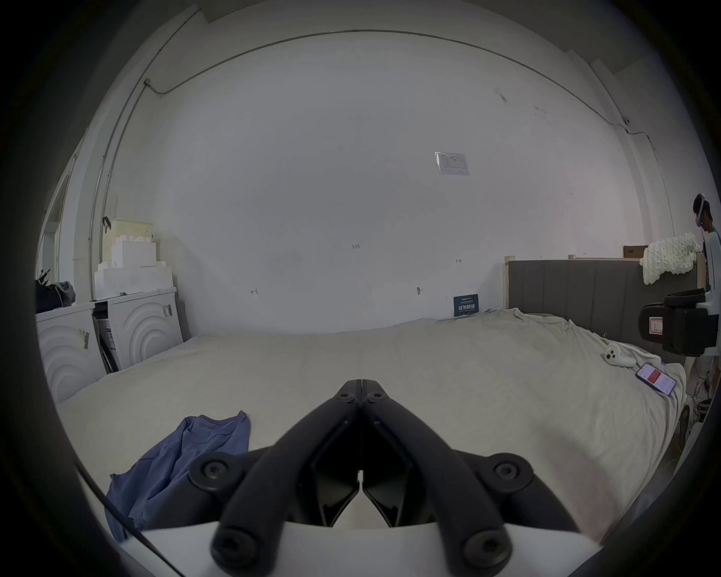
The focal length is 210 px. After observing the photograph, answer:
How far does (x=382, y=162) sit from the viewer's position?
1130mm

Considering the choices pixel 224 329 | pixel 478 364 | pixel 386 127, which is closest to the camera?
pixel 478 364

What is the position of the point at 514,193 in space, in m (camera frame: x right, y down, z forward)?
(1.090, -0.682, 1.156)

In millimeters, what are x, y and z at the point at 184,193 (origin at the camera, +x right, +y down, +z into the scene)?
(-1303, -705, 1105)

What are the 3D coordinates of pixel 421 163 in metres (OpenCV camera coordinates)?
(0.370, -0.778, 1.134)

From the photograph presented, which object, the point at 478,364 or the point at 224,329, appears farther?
the point at 224,329

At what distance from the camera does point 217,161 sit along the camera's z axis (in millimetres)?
1087

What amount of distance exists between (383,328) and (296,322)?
1.679ft

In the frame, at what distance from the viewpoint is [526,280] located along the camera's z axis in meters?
0.931

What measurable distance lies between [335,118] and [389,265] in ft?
3.368

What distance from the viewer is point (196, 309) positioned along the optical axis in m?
1.198

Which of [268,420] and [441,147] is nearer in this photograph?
[268,420]

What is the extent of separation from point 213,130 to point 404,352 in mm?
1948

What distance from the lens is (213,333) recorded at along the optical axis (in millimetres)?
1125

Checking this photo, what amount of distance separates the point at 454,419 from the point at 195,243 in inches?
65.43

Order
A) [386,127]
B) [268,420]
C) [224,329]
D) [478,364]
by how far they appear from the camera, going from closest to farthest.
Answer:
[268,420]
[478,364]
[386,127]
[224,329]

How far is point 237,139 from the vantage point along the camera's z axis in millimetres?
1073

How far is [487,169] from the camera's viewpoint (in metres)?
1.139

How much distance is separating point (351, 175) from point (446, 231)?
0.655 metres

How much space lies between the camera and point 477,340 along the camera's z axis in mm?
746

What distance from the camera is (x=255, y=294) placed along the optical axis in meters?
1.195

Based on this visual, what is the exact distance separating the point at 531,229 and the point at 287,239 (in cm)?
167.4

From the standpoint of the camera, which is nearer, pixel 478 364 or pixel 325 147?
pixel 478 364
